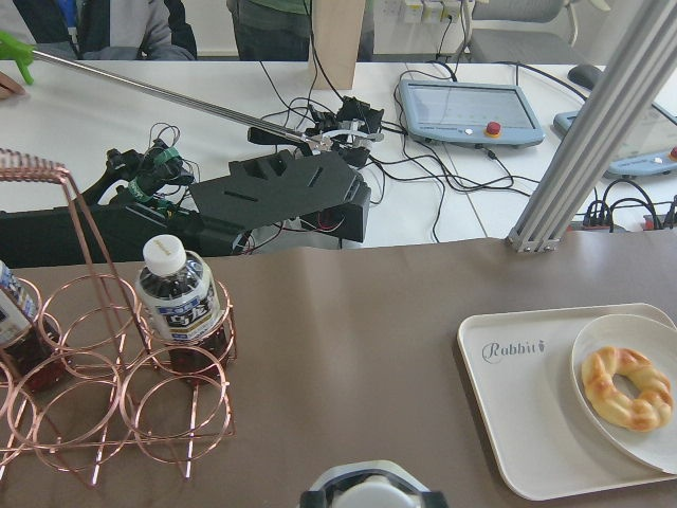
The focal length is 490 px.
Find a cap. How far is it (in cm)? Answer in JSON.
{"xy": [163, 251], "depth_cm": 38.8}
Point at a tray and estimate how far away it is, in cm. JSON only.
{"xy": [551, 454], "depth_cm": 53.4}
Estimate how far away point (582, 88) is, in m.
1.260
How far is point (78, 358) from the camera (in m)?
0.547
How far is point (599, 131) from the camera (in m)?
0.566
